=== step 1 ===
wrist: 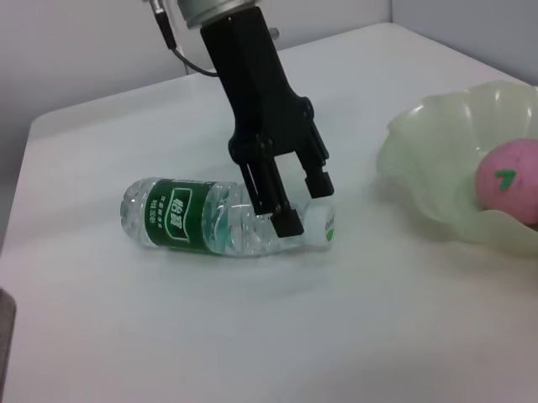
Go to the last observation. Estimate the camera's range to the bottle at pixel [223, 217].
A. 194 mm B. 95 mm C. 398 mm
C
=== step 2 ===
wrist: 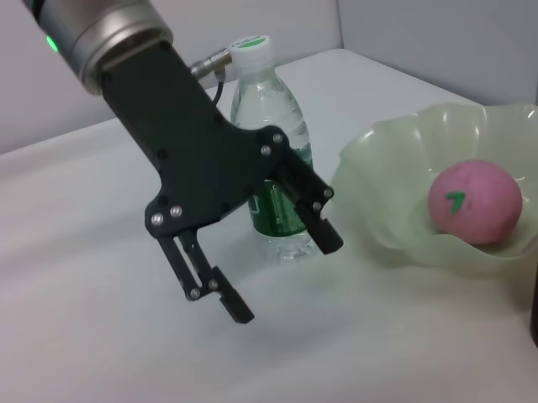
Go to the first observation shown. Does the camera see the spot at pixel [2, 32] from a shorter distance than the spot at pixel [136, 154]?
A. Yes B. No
B
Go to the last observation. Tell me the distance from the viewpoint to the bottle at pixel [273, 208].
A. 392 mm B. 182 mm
A
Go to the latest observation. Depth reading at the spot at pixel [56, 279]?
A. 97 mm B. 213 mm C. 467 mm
C
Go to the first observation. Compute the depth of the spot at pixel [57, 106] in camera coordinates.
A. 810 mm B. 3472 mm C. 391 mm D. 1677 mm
A
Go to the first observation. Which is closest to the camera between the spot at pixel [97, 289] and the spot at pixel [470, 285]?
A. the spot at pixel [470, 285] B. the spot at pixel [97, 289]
A
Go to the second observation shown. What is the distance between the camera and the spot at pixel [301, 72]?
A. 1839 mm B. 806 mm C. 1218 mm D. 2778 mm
B
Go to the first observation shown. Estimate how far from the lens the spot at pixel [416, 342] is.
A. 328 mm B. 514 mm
A
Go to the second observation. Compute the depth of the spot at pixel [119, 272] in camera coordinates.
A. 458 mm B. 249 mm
A
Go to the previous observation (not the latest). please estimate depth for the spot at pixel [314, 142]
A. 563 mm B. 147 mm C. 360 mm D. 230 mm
C
